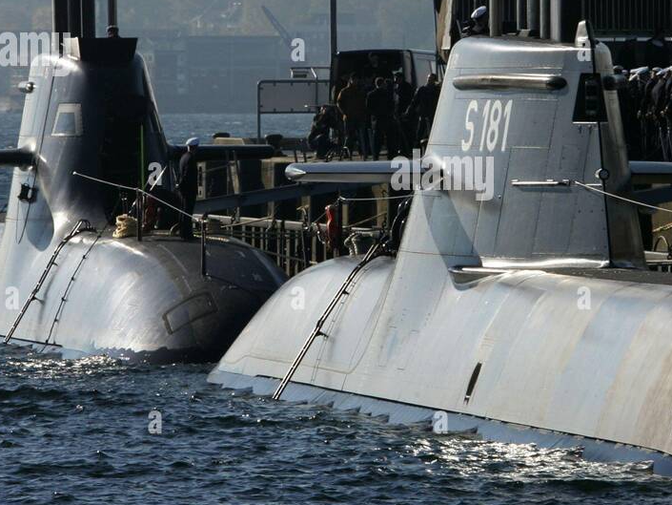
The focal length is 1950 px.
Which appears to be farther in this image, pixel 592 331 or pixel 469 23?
pixel 469 23

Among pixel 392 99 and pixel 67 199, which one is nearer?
pixel 67 199

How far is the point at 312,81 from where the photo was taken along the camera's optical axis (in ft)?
160

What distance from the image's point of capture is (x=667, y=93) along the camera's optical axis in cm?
3382

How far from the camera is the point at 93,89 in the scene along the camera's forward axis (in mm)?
29454

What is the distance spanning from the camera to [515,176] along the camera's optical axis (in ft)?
66.3

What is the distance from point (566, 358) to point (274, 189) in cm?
1380

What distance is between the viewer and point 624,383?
58.0 feet

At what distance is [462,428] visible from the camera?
19.5 meters

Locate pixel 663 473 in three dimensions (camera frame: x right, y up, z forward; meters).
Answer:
(2.79, -1.89, 16.55)

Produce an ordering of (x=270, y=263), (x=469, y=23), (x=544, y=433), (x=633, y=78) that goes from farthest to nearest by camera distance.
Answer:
(x=633, y=78), (x=270, y=263), (x=469, y=23), (x=544, y=433)

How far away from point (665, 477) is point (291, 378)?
24.3ft

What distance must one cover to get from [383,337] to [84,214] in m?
9.34

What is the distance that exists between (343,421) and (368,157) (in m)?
20.7

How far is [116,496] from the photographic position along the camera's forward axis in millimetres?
18098

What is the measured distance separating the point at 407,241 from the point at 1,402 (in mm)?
5733

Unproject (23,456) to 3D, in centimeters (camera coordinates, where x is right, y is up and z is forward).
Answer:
(-324, -211, 2048)

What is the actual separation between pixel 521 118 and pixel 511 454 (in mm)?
3796

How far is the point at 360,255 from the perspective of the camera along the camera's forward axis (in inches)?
973

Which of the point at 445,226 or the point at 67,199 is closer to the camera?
the point at 445,226

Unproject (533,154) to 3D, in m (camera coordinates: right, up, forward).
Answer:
(2.02, 1.01, 19.95)

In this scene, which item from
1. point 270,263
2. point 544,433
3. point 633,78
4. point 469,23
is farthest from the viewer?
point 633,78

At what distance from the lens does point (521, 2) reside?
2144 cm
